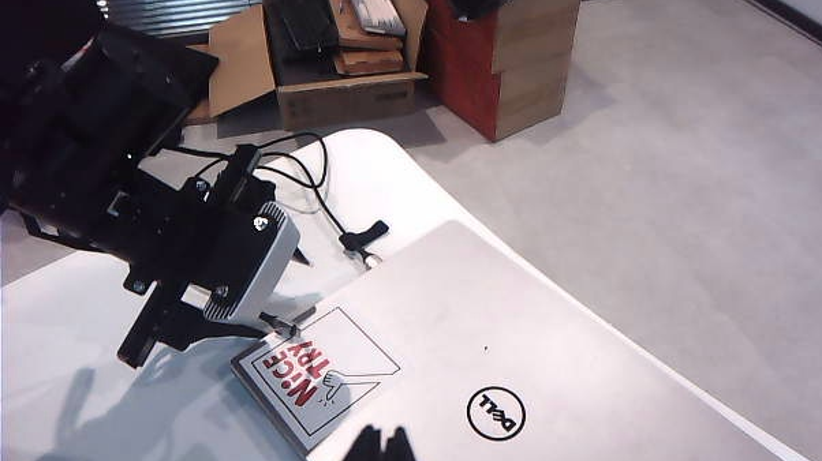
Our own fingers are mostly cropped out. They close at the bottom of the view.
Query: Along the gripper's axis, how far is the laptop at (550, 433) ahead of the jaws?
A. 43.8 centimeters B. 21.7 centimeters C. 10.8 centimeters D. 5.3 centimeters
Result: B
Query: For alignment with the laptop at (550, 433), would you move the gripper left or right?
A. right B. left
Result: A
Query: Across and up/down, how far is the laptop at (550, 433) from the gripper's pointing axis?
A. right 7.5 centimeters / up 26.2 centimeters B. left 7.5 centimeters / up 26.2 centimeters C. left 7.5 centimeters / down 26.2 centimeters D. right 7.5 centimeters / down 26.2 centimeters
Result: D
